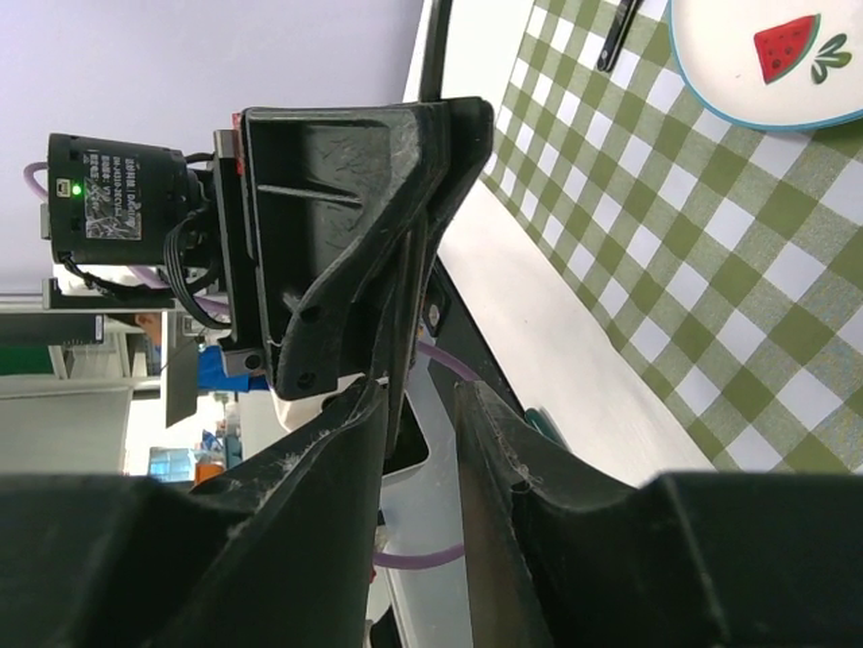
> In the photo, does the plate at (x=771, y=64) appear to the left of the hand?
no
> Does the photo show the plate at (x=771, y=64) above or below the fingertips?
above
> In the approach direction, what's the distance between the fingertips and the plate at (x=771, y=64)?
0.209m
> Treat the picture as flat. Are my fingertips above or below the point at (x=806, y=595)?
above
